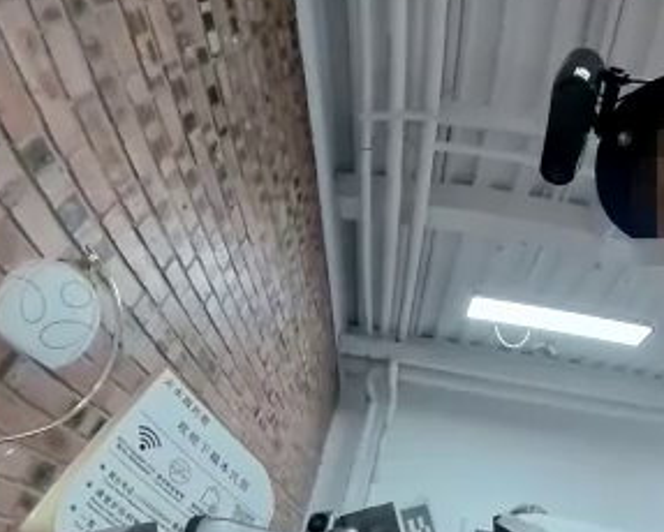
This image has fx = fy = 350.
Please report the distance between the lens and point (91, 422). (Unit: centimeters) 53.1 centimetres, roughly.
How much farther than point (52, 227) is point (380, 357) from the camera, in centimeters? About 225.3 centimetres.
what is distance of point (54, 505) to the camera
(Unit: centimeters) Approximately 10.1 centimetres.
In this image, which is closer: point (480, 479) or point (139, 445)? Point (139, 445).
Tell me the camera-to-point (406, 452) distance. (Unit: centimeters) Point (406, 452) sits about 264.1 centimetres away.
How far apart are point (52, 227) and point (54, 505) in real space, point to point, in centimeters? That's roughly 50.6 centimetres.
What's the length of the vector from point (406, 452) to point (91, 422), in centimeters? About 270.0 centimetres.
